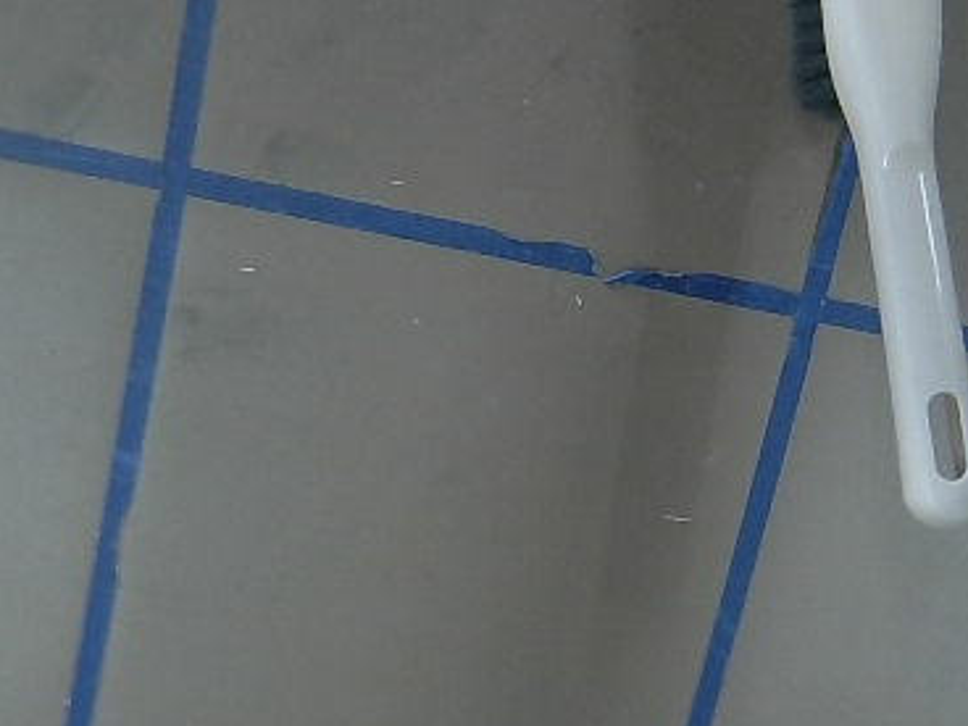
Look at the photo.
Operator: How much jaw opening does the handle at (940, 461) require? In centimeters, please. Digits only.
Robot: 2.3
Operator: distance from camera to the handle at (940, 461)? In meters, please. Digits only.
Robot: 0.403
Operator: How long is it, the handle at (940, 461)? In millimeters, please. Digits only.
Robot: 124
